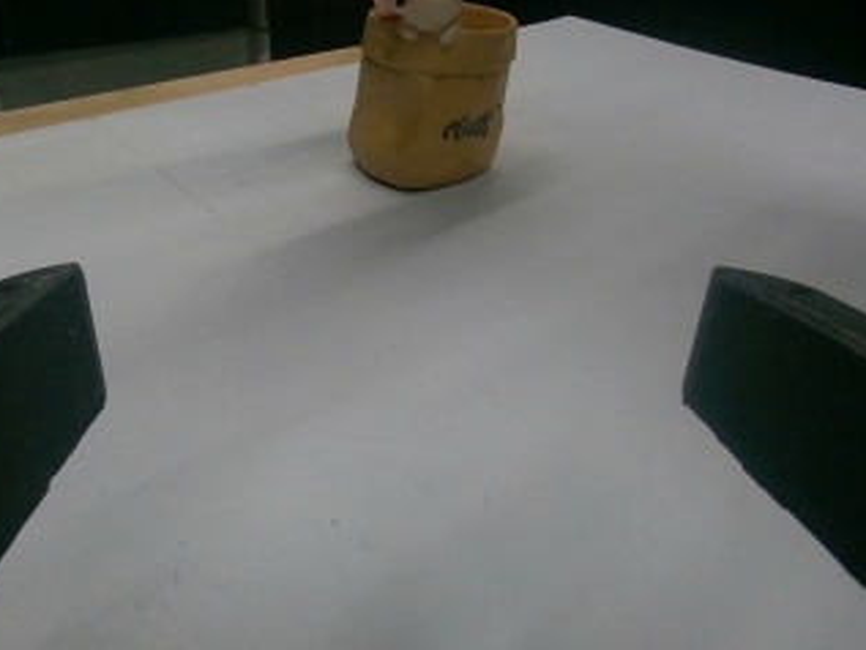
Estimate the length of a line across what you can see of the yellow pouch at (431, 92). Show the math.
True size ~ 7.6 cm
Edge pixels: (358, 81), (504, 103)
Apparent size = sqrt((504 - 358)**2 + (103 - 81)**2) = 148 px
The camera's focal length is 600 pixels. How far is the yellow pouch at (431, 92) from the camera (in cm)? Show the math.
Depth = focal length * true size / apparent size = 600 * 7.6 / 148 = 30.8 cm
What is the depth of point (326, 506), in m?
0.16
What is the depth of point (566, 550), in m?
0.16
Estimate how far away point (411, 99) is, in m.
0.29
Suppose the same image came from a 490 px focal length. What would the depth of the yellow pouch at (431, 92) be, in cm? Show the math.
Depth = focal length * true size / apparent size = 490 * 7.6 / 148 = 25.2 cm
